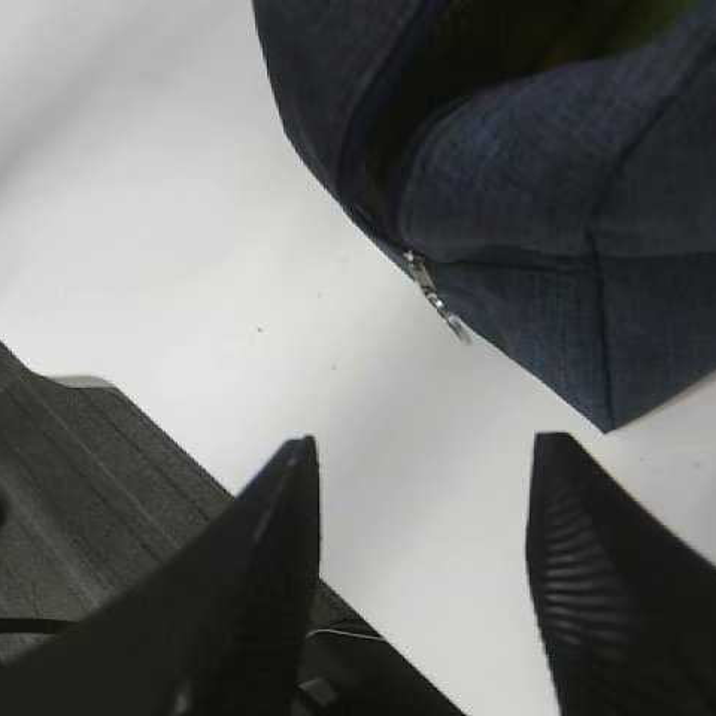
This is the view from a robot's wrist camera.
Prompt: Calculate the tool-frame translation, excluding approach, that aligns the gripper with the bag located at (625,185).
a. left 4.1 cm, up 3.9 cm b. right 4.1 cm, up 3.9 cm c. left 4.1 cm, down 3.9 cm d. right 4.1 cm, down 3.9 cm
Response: b

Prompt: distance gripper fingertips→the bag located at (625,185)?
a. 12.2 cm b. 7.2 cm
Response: b

